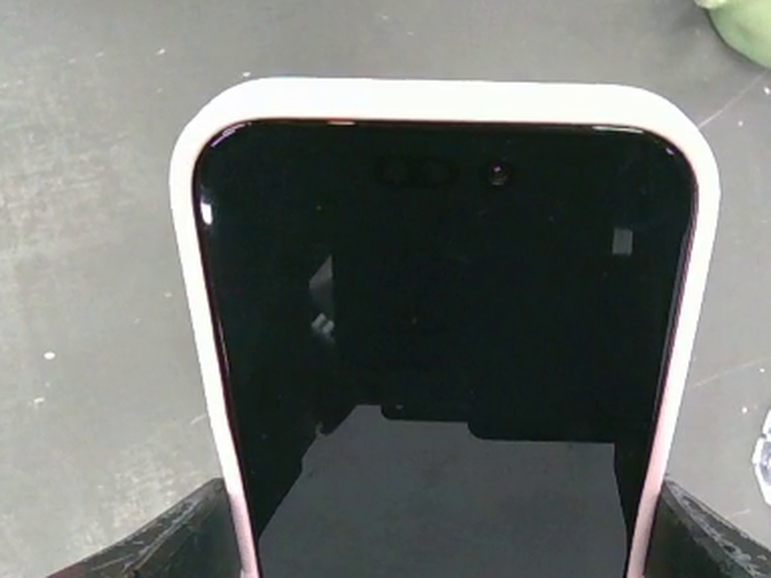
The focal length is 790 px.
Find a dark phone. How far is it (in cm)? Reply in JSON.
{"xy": [442, 300], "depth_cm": 11.6}
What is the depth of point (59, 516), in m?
0.28
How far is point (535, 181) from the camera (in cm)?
10.6
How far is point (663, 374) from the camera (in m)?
0.12
